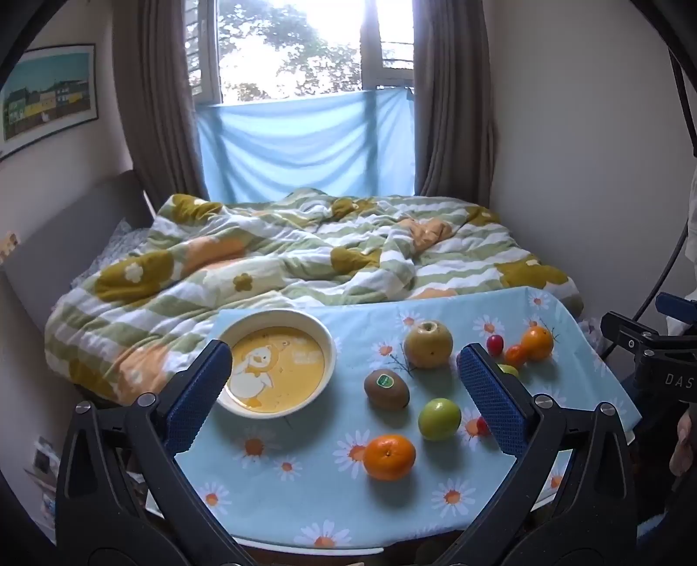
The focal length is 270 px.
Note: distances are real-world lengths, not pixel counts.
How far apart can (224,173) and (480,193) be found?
1.560 m

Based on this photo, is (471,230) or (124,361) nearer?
(124,361)

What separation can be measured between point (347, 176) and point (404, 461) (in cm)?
154.4

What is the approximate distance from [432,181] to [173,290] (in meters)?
1.387

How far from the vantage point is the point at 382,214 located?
1191 mm

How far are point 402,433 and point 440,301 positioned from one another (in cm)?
26.8

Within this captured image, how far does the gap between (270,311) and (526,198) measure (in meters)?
1.207

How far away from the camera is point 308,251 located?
91.6 cm

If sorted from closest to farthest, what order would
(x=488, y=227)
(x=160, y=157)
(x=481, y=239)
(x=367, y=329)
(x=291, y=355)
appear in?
(x=291, y=355), (x=367, y=329), (x=481, y=239), (x=488, y=227), (x=160, y=157)

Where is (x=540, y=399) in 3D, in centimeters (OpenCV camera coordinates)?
(6.3, 4.4, 6.2)

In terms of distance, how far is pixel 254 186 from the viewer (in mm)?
1551

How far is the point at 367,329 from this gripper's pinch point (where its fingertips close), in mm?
320

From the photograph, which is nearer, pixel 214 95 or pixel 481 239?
pixel 481 239

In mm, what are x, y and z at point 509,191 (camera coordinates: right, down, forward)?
(836, -382, 1162)

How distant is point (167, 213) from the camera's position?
3.252 ft

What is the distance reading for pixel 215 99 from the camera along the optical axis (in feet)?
4.040

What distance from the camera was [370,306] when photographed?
1.599 ft

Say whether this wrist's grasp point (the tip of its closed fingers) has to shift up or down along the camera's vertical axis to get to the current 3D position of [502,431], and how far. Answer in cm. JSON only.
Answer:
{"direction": "down", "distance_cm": 2.2}

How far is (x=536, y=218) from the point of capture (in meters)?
0.983

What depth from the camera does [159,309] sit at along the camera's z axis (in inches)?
27.58

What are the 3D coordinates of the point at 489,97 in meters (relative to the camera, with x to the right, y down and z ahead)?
(0.775, -0.912, 1.092)

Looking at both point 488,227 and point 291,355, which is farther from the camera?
point 488,227

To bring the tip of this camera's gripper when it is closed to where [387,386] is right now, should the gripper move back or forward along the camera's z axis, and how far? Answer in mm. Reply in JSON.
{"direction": "forward", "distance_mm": 181}

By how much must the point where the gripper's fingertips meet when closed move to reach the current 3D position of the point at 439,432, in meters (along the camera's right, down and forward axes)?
(0.106, 0.154, 0.119)

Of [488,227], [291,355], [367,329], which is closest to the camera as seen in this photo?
[291,355]

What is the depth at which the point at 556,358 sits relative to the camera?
334mm

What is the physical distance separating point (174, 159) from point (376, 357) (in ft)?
4.918
